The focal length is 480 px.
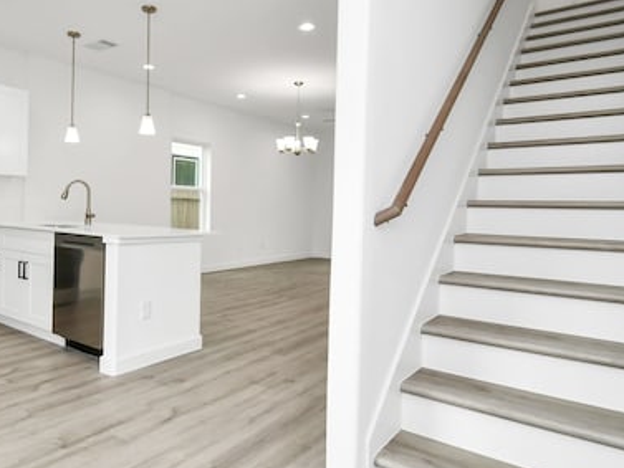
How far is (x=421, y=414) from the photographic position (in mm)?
2077

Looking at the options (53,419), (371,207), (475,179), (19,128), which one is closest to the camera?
(371,207)

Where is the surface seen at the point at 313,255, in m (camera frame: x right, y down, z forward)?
(-0.03, 0.47, 11.08)

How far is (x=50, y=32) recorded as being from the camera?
4474 mm

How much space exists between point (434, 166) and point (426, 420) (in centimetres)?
114

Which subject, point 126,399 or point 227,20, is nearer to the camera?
point 126,399

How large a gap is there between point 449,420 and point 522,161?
1758 mm

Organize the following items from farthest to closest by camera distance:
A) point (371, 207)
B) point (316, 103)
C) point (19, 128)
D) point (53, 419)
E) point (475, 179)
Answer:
1. point (316, 103)
2. point (19, 128)
3. point (475, 179)
4. point (53, 419)
5. point (371, 207)

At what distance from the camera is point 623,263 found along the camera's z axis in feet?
7.69

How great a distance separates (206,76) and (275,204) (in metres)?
3.90

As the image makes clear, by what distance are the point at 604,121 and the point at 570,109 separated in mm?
262

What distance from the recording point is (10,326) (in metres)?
4.11

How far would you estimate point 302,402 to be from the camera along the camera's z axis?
291cm

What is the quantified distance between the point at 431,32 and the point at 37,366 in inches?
129

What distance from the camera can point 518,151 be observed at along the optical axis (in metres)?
3.12

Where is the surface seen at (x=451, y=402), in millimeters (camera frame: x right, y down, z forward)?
(520, 648, 1995)

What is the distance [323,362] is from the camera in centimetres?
364

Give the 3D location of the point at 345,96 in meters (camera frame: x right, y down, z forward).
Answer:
(0.11, -0.51, 1.76)

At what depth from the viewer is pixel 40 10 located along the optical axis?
396cm

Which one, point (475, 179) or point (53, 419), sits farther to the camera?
point (475, 179)

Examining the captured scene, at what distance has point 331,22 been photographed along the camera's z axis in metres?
4.51

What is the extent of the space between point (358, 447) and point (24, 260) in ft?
11.0

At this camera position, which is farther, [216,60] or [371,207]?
[216,60]
